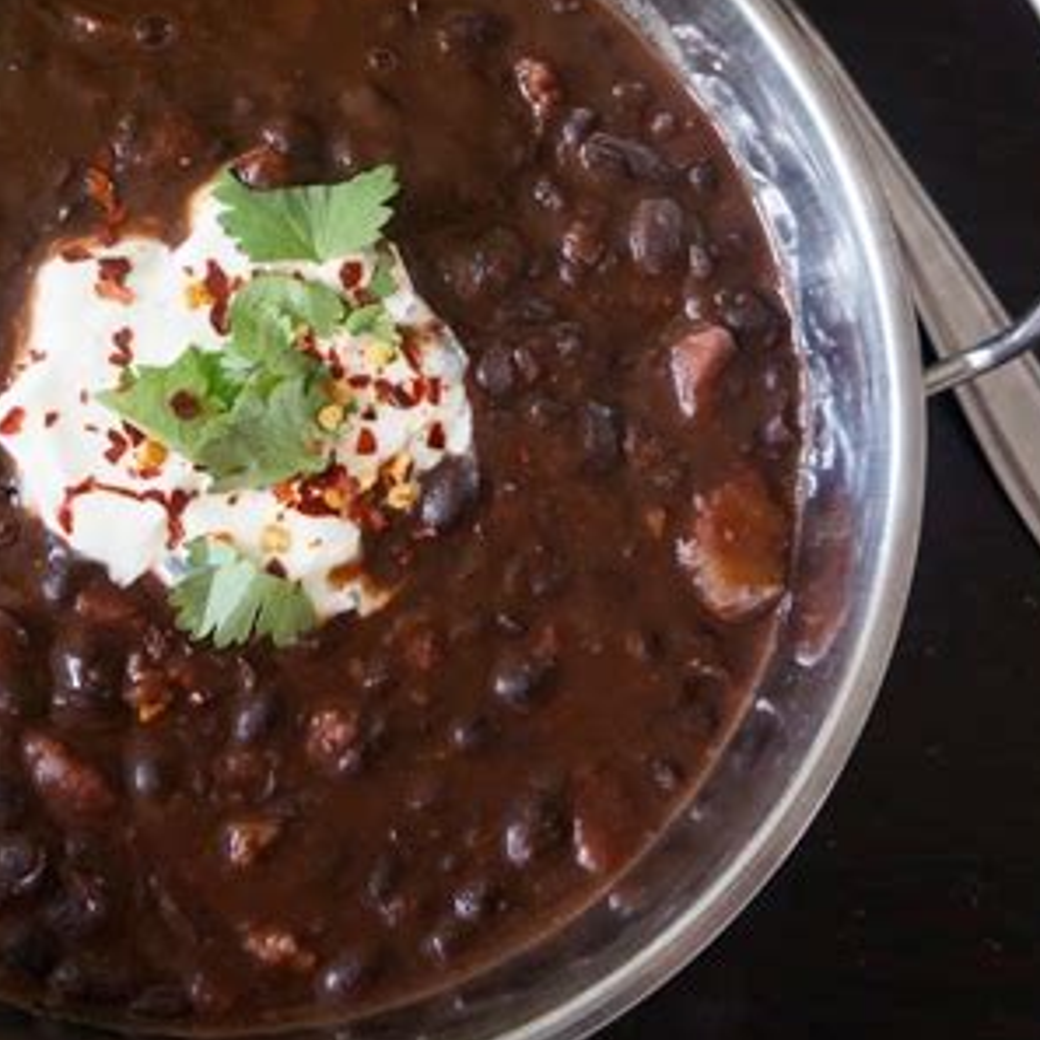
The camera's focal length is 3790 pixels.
Tell me the distance from the viewpoint to the cilantro sprig garnish at (271,337). Give it in mm.
Answer:
about 562 mm
Tell me the distance from the viewpoint to the black bean soup at (82,681). Give it in mm.
Answer:
about 568 mm
Tell me the distance from the viewpoint to the spot at (383,873). Give it in mm.
Answer:
about 571 mm
